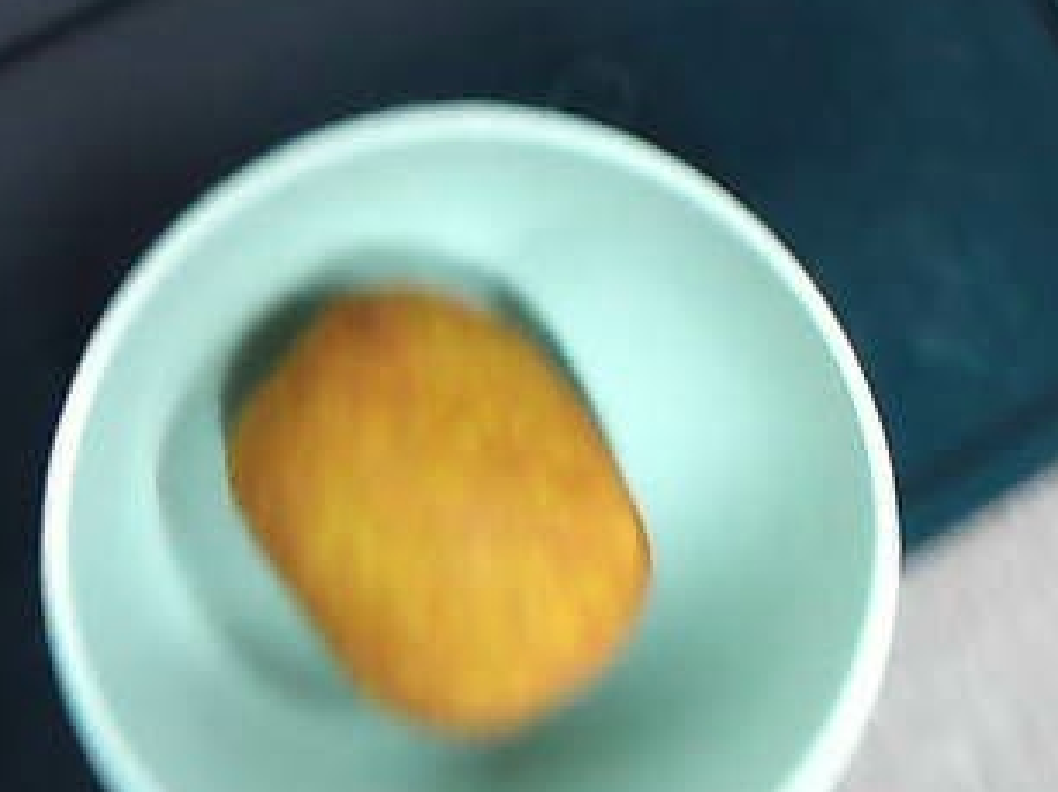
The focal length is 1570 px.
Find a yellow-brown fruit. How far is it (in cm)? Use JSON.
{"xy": [440, 510], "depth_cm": 23.7}
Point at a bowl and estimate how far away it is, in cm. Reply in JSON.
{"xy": [803, 707], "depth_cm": 24.2}
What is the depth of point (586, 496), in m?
0.246
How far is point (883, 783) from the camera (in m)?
0.294
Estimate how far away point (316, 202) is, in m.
0.235
